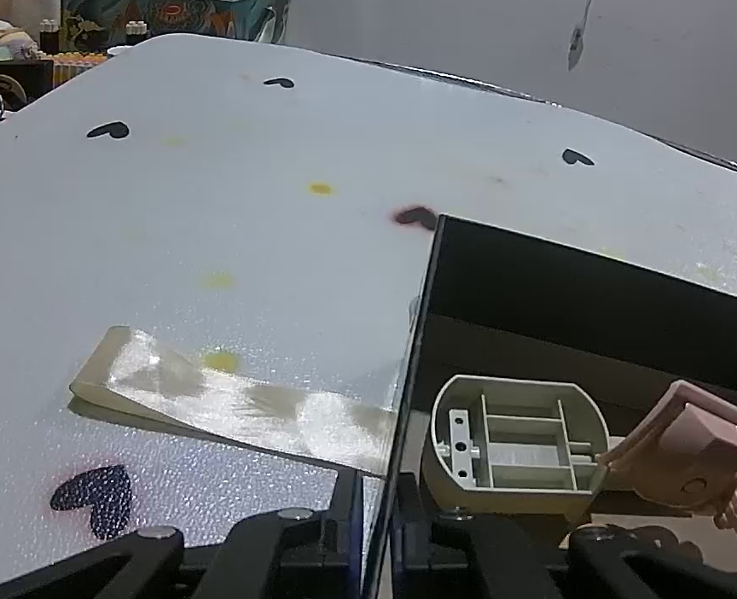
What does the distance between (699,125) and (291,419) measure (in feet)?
3.92

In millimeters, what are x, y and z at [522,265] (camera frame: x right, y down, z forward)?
(57, -13, 232)

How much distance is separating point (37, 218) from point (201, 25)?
730 millimetres

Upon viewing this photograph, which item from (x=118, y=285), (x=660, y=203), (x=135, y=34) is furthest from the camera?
(x=135, y=34)

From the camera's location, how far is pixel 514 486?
203mm

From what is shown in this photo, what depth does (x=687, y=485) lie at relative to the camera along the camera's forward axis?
18.0 centimetres

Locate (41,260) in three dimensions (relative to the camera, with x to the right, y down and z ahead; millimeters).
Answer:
(-159, -21, 281)

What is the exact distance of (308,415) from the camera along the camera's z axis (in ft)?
0.77

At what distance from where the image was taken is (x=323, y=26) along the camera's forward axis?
1.18m

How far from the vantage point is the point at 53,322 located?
250 millimetres

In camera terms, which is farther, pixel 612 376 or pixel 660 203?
pixel 660 203

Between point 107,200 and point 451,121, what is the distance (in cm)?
28.6

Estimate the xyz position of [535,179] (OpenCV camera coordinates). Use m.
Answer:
(0.119, -0.087, 0.440)

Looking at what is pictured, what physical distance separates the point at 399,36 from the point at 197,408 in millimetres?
1098

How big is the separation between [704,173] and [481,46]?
0.72m

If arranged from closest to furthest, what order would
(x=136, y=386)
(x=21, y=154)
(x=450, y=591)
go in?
1. (x=450, y=591)
2. (x=136, y=386)
3. (x=21, y=154)

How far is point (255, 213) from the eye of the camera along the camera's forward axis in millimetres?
343

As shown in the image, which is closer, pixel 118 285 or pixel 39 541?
pixel 39 541

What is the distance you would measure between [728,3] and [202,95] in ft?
3.42

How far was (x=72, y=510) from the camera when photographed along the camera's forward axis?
0.599 feet

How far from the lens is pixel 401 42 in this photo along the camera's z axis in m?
1.17

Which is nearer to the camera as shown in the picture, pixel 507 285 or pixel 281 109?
pixel 507 285

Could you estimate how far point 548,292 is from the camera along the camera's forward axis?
237 mm
